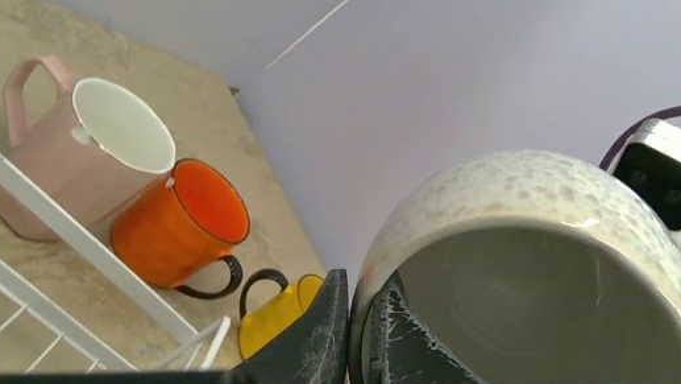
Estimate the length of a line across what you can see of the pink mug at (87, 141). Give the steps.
Physical size ≈ 12.5 cm
Opposite edges: (11, 73), (141, 189)
Size in the image = √((141 − 11)² + (189 − 73)²) = 174 px
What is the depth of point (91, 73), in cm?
55.5
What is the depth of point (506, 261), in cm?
16.1
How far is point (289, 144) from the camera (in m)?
0.845
